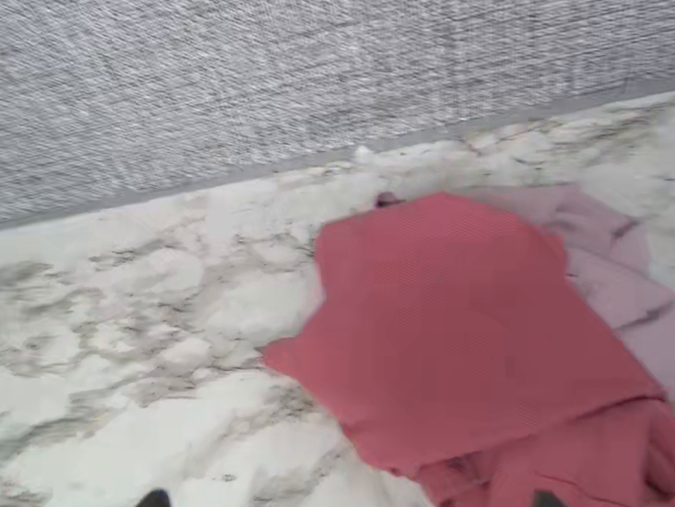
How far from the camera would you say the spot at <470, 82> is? 49.5 cm
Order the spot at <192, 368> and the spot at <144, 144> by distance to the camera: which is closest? the spot at <192, 368>
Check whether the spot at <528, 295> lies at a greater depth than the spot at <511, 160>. no
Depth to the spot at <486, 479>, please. 26.9 cm
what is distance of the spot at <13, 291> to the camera 51.8 cm
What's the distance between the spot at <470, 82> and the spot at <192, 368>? 36.4 cm
